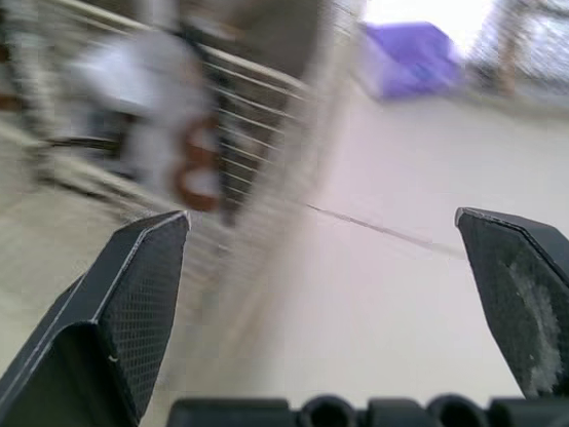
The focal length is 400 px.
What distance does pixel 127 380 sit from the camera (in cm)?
6.7

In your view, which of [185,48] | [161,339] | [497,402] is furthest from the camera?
[185,48]

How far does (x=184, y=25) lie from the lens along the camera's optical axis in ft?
0.648

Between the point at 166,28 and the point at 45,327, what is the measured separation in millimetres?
179

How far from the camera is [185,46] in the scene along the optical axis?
20.1cm

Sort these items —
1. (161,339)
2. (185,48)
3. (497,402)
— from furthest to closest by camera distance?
(185,48)
(161,339)
(497,402)

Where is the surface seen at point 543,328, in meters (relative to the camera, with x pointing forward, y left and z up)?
(0.068, -0.045, -0.020)

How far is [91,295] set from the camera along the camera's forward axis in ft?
0.207

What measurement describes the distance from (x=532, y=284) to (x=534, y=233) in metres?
0.011

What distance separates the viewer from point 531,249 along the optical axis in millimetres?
72

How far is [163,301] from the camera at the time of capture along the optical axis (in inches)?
3.40

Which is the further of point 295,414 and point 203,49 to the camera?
point 203,49

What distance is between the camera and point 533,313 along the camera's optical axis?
0.071 metres

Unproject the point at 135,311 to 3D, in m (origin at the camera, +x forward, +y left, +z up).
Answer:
(0.071, 0.026, -0.017)

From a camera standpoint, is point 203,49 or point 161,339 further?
point 203,49

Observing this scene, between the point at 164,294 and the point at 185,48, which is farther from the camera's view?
the point at 185,48

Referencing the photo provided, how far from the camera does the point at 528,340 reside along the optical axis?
0.073 metres

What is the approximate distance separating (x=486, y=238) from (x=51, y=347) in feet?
0.280

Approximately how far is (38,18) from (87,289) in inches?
9.84

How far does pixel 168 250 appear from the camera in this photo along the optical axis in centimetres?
9.2

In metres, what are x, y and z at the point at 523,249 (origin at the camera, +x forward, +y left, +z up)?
(0.074, -0.045, -0.007)

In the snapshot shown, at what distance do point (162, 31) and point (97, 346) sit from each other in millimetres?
182

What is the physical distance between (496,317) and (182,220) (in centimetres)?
7.6
